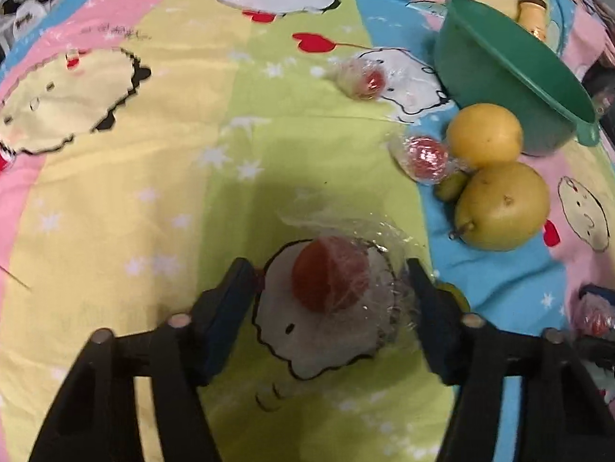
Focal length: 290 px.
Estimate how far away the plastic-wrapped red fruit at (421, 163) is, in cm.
18.0
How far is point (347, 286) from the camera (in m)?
0.113
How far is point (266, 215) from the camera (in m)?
0.142
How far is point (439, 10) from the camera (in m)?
0.453
